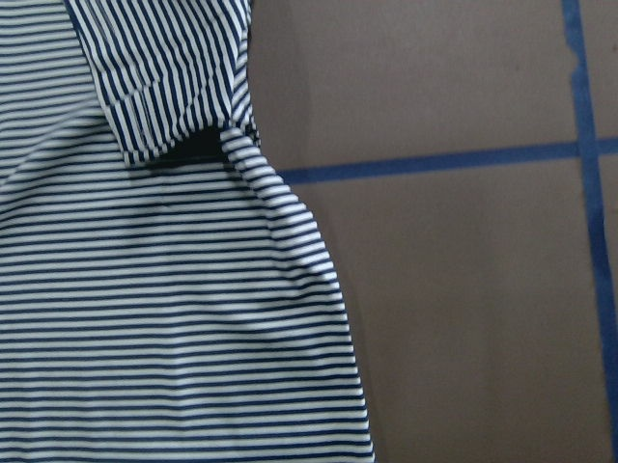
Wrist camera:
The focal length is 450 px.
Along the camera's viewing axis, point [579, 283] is 251 mm out.
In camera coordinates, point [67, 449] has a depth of 267 mm.
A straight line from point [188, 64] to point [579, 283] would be 256 mm long.
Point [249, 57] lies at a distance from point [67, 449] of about 263 mm.
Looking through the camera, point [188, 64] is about 260 mm away.
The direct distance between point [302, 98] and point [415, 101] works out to 68 mm.
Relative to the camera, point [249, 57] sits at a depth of 277 mm.
